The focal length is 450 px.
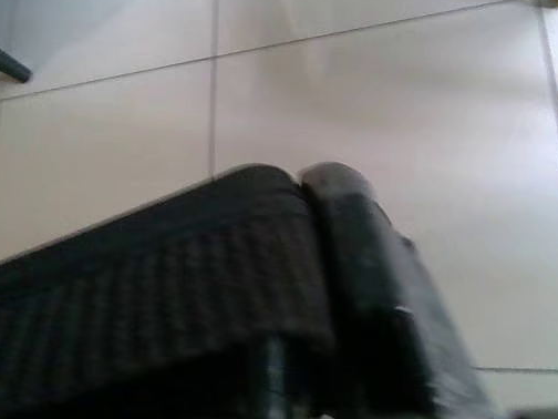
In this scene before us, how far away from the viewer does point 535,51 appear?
616mm

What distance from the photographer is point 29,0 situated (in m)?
0.86

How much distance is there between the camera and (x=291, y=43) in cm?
72.6

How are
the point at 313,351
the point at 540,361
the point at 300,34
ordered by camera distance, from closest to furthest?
the point at 313,351 → the point at 540,361 → the point at 300,34

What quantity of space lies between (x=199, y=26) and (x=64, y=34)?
276 millimetres

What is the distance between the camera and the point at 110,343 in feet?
0.24

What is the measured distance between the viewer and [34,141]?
81.0 cm

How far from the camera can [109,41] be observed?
80.3 cm

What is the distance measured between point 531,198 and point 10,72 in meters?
0.91

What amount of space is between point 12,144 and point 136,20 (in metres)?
0.33

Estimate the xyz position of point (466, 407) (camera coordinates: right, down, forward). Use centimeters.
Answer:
(2.5, 2.6, 6.1)

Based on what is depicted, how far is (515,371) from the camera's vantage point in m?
0.57

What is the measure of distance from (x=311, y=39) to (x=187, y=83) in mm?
221

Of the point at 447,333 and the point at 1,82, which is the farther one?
the point at 1,82

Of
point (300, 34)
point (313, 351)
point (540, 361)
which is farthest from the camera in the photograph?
point (300, 34)

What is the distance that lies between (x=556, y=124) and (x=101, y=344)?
2.220 ft

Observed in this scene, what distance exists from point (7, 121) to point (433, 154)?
76.8 cm

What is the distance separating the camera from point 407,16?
0.68 m

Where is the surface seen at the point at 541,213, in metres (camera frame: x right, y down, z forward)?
(0.345, 0.005, 0.587)

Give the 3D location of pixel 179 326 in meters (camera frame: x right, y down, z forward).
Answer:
(-0.016, 0.019, 0.075)

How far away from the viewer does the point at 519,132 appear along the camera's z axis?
1.986 feet

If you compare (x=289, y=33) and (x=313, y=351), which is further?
(x=289, y=33)

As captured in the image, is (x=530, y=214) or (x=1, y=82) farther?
(x=1, y=82)
